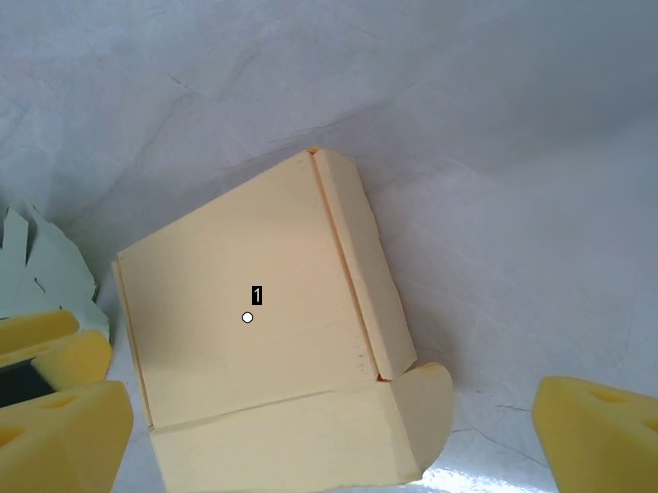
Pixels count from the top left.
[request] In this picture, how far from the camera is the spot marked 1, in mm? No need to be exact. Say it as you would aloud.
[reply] one hundred eighty-nine millimetres
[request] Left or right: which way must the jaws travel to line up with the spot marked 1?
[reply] left
